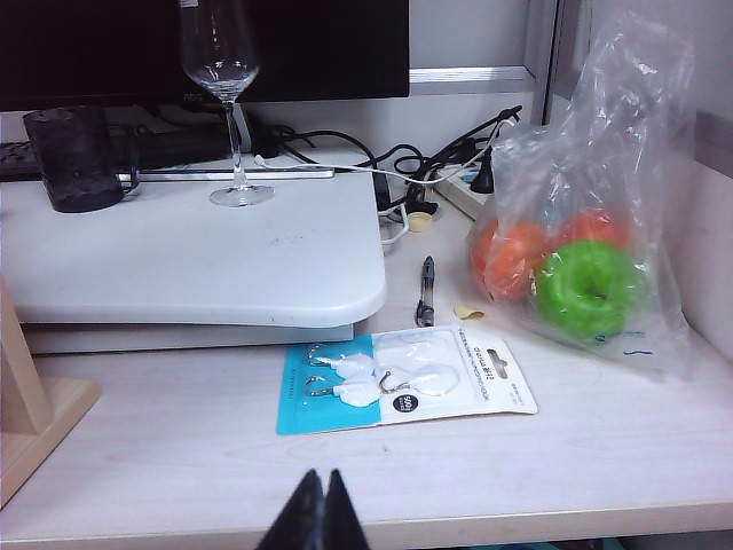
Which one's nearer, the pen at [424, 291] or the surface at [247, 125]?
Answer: pen at [424, 291]
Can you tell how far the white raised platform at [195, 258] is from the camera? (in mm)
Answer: 460
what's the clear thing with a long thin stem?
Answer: it's an empty wine glass.
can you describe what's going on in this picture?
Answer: it's a pale desk with a white raised stand at the back left, with a few items on it in front of a dark screen. some cables are tangled behind it, and various small things are laid out on the desk. a dark gripper pokes in from the bottom edge.
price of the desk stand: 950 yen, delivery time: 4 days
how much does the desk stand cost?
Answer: the desk stand costs 950 yen.
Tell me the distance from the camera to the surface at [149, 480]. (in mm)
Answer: 314
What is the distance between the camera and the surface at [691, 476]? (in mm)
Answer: 309
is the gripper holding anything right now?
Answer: no, the dark gripper tips at the bottom edge aren't holding anything.
